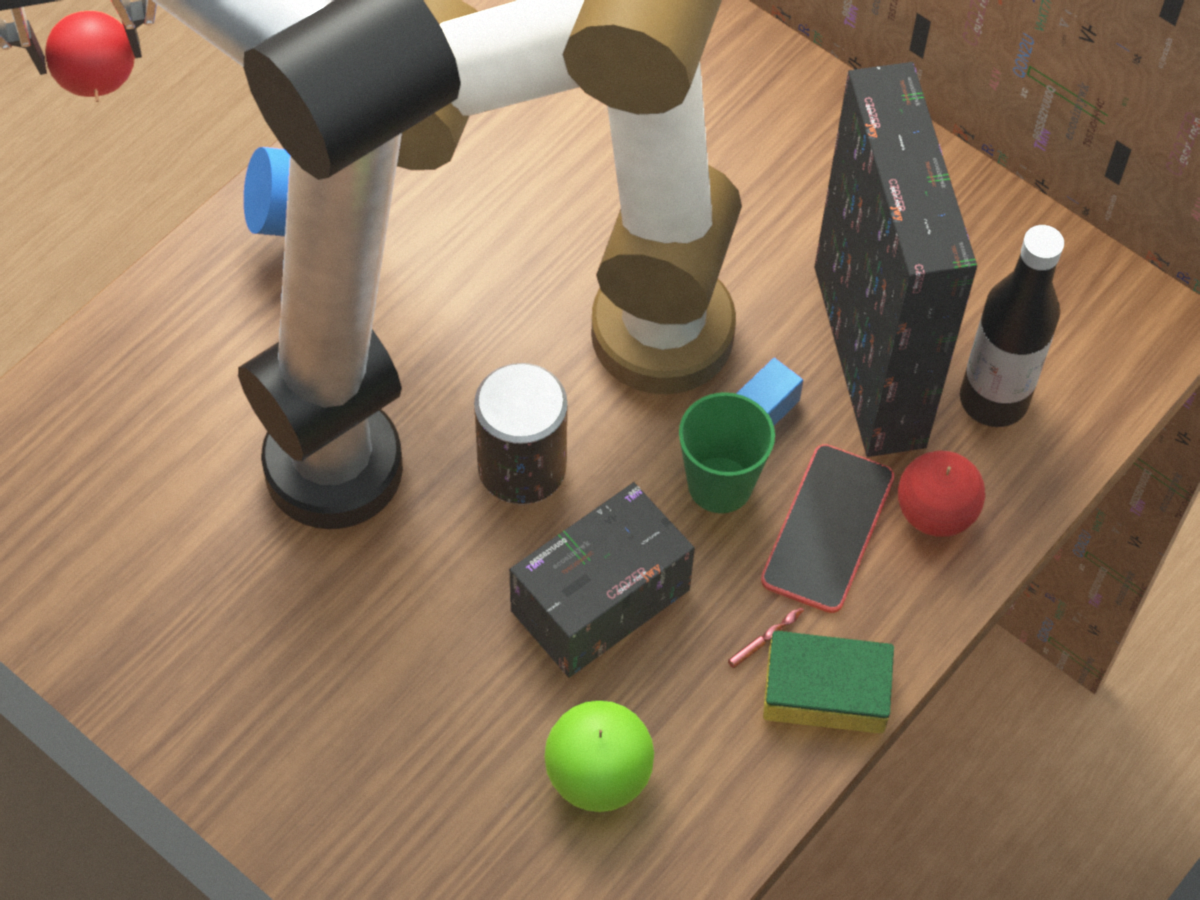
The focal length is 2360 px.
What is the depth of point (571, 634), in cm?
180.7
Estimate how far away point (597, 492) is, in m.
1.956
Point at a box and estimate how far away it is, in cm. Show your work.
Position in the image: (892, 259)
Edge pixels: (846, 85), (936, 413)
Apparent size = √((936 − 846)² + (413 − 85)²) = 340 px
Physical size ≈ 27.8 cm
Depth = focal length × physical size / apparent size = 2360 × 27.8 / 340 = 193.0 cm
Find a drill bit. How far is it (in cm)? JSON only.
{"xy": [762, 639], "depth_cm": 188.3}
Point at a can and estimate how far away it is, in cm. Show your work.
Position in the image: (521, 433)
Edge pixels: (476, 434), (566, 434)
Apparent size = 566 − 476 = 90 px
Physical size ≈ 7.1 cm
Depth = focal length × physical size / apparent size = 2360 × 7.1 / 90 = 186.2 cm
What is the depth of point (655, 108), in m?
1.686
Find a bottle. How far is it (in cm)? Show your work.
Position in the image: (1014, 334)
Edge pixels: (982, 314), (1052, 337)
Apparent size = √((1052 − 982)² + (337 − 314)²) = 74 px
Physical size ≈ 5.9 cm
Depth = focal length × physical size / apparent size = 2360 × 5.9 / 74 = 188.2 cm
